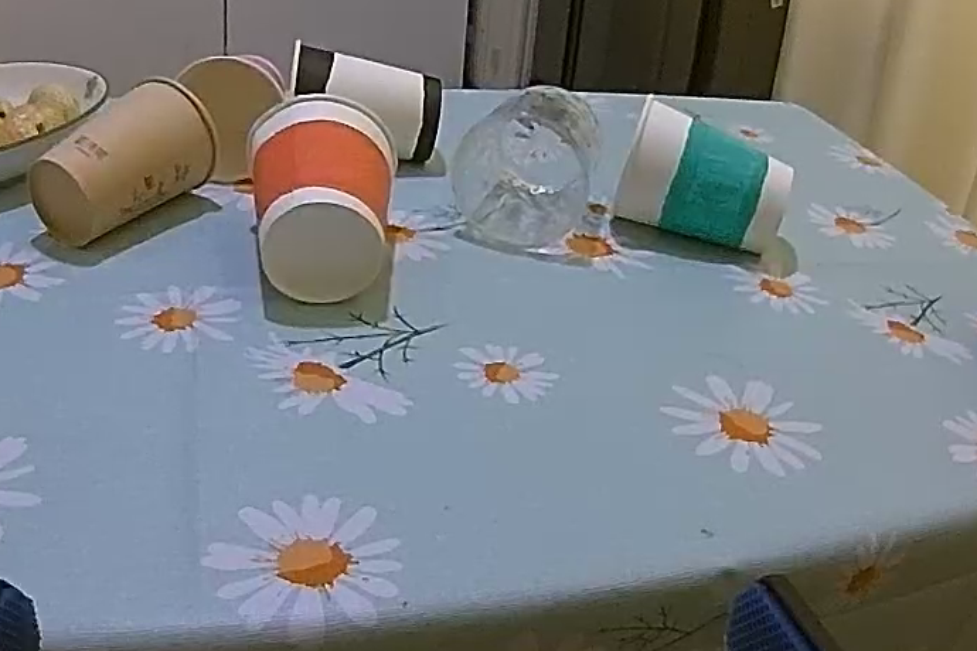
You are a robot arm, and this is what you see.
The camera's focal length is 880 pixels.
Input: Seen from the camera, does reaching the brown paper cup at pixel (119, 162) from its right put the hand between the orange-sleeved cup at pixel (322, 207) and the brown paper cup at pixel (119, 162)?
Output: Yes.
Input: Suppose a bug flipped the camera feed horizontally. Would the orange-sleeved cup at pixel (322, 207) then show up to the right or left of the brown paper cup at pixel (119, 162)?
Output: Left.
